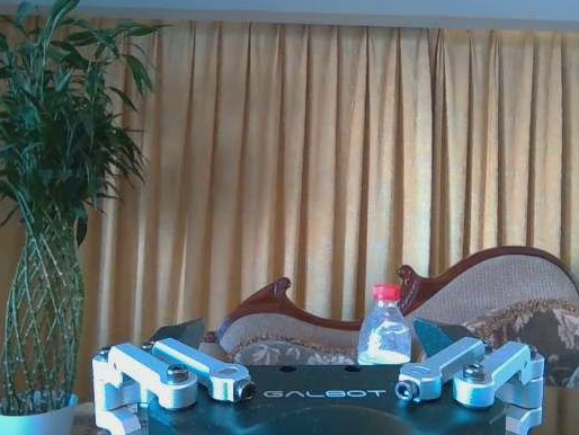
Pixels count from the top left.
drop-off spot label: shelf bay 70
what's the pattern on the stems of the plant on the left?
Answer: the stems are woven into a criss-cross lattice.
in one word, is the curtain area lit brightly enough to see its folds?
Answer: yes
Which would the camera see as farther away: the bottle at (384, 328) or pixel (194, 148)?
Answer: pixel (194, 148)
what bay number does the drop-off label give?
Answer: bay 70
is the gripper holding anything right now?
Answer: it doesn't look like it's holding anything.
